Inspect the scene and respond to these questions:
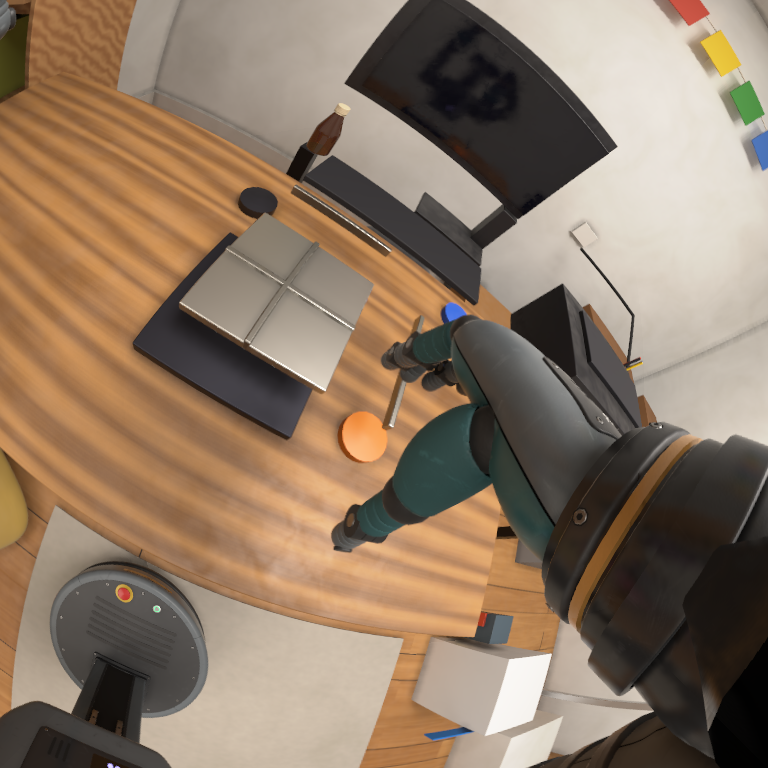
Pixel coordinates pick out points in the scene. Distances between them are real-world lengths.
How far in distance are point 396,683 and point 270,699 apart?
0.538m

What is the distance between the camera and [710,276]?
3.992 feet

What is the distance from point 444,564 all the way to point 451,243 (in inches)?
26.98

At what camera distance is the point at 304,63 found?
102.9 centimetres

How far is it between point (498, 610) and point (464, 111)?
203.5cm

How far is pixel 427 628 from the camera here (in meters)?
0.388

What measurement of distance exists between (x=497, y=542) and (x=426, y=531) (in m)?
1.368

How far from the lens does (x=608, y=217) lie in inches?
50.67

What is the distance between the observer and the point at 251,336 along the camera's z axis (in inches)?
12.08

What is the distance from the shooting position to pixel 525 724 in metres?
0.920

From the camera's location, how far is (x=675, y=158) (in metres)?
0.863

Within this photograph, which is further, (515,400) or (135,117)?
(135,117)

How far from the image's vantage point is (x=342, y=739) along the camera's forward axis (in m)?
0.742

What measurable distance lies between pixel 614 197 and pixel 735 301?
1.198 meters

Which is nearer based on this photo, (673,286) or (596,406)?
(596,406)

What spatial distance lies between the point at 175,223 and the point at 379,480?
0.479 metres

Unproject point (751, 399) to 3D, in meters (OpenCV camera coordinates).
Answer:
(2.351, 0.099, 1.165)

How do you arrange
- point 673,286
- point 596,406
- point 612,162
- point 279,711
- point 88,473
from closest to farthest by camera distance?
point 596,406 < point 88,473 < point 279,711 < point 612,162 < point 673,286

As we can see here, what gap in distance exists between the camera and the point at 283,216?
0.500m

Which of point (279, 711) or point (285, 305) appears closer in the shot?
point (285, 305)

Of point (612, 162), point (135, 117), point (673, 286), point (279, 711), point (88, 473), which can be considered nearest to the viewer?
point (88, 473)

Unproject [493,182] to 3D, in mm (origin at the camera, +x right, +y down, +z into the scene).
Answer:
(269, -495, 679)

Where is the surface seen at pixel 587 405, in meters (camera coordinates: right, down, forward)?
(0.059, 0.006, 0.084)
